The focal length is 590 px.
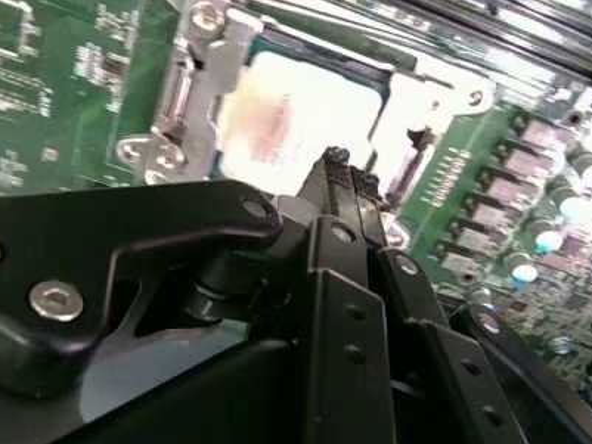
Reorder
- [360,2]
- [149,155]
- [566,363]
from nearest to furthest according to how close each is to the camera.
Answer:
1. [360,2]
2. [149,155]
3. [566,363]

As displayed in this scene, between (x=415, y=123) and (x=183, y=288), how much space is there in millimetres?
97

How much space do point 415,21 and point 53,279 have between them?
0.13 m

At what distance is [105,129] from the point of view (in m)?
0.19

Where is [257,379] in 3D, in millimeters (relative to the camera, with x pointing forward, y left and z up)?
(79, 5, -21)

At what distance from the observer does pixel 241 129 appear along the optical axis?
0.18 m

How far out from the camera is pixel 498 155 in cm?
18.6

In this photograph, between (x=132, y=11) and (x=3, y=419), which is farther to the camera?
(x=132, y=11)

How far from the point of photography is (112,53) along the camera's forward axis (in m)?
0.17

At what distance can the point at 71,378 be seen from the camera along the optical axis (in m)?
0.07

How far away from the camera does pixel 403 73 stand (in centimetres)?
16.6

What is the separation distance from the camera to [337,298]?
91 mm

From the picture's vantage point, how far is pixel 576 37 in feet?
0.54

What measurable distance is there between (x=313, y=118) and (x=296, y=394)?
112 millimetres

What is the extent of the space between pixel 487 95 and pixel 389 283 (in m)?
0.09

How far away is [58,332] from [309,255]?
1.97 inches

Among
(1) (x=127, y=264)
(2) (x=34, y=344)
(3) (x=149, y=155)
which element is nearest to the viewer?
(2) (x=34, y=344)

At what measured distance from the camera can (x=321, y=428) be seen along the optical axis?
0.216 feet

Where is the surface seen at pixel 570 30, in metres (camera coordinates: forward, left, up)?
(0.163, -0.076, 0.053)

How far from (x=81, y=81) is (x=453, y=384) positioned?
145 mm

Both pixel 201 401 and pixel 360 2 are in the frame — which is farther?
pixel 360 2

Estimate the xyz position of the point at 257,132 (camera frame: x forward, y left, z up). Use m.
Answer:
(0.177, 0.012, 0.027)
